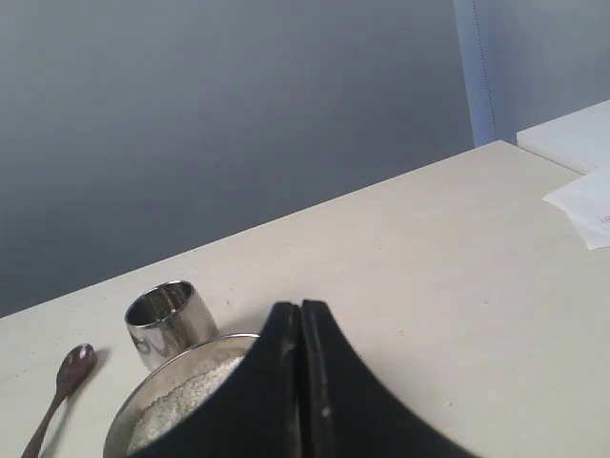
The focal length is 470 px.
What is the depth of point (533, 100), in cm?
100.1
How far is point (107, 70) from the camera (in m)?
0.805
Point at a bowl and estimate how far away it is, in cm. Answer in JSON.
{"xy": [134, 407], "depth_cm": 36.1}
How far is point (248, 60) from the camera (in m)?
0.851
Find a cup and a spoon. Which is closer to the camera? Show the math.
Cup: pixel (170, 323), depth: about 41.6 cm
Spoon: pixel (60, 393), depth: about 47.9 cm
Compare the depths: 41.6 < 47.9
Answer: cup
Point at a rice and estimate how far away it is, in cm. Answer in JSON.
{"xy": [176, 405], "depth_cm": 37.0}
